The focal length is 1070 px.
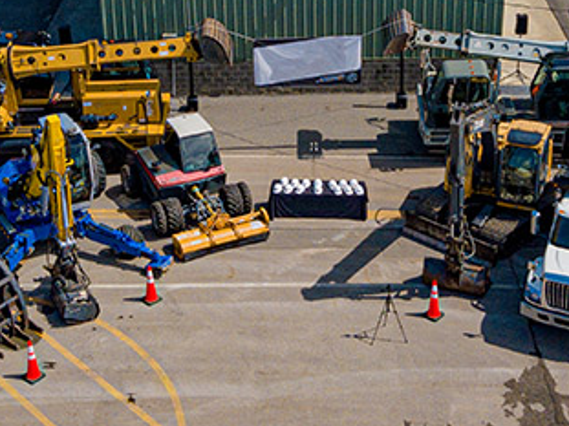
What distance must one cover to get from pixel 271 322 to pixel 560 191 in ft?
20.6

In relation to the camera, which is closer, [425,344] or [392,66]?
[425,344]

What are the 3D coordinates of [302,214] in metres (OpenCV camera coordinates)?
(0.42, 0.04, 24.72)

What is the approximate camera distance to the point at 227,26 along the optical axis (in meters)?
31.4

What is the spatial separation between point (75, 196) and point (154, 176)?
2.20m

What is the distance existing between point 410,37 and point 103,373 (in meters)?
13.7

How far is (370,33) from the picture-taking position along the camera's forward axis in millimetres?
31775

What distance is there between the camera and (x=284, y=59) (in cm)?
3140

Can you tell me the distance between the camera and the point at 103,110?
87.9 ft

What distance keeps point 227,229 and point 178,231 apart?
1.15 m

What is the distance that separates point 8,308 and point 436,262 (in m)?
8.60

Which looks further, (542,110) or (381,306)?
(542,110)

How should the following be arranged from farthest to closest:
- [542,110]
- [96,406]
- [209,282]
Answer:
[542,110]
[209,282]
[96,406]

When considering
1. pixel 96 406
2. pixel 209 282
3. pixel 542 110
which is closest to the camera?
pixel 96 406

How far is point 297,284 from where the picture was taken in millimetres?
21980

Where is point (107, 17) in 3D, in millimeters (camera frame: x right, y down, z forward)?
(-5140, -5666, 31118)

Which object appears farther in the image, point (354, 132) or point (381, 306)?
point (354, 132)

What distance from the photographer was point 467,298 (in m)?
21.3

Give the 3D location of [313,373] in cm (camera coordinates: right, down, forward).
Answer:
(52, 286, 1901)

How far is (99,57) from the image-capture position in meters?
26.7

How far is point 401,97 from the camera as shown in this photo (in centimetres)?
3140

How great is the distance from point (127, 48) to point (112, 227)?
540 centimetres

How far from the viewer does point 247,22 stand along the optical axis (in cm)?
3146
